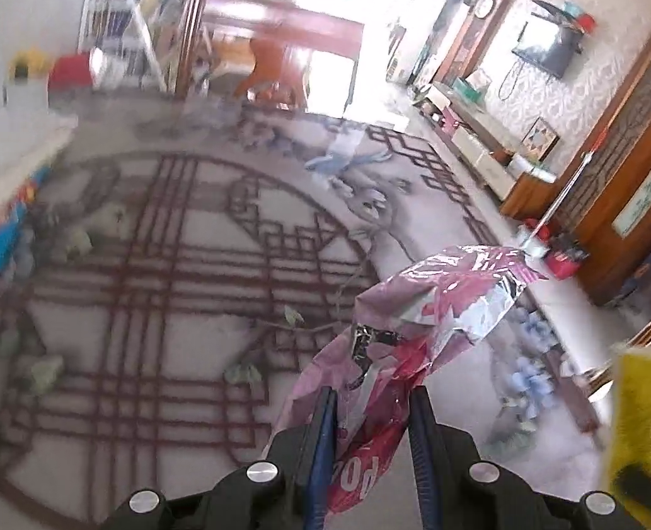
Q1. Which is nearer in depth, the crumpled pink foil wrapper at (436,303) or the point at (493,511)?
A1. The point at (493,511).

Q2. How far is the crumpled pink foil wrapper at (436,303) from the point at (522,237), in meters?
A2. About 2.442 meters.

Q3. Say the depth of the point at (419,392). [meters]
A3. About 0.104 meters.

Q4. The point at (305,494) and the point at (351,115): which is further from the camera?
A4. The point at (351,115).

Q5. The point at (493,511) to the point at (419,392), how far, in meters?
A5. About 0.048 meters.

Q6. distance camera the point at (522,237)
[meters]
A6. About 2.224 meters.

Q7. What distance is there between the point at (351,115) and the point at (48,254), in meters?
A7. About 0.602 meters.

